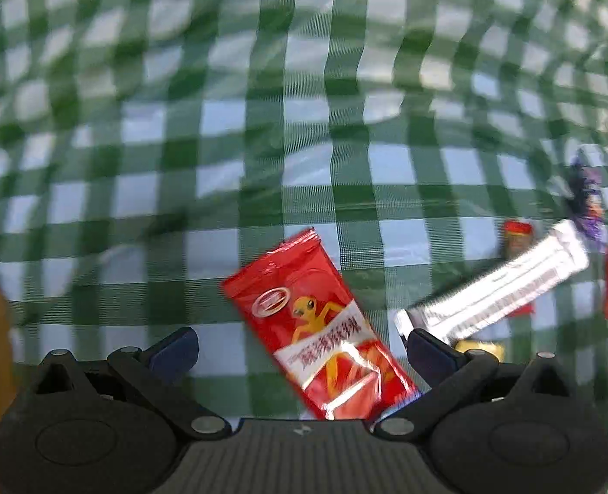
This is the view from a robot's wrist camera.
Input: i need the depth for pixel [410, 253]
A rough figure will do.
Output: 20 cm
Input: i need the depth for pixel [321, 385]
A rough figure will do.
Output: 16 cm
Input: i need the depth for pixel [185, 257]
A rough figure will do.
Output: 19 cm
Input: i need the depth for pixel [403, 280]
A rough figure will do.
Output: 19 cm
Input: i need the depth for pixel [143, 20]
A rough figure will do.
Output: 18 cm
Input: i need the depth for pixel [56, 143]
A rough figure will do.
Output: 20 cm
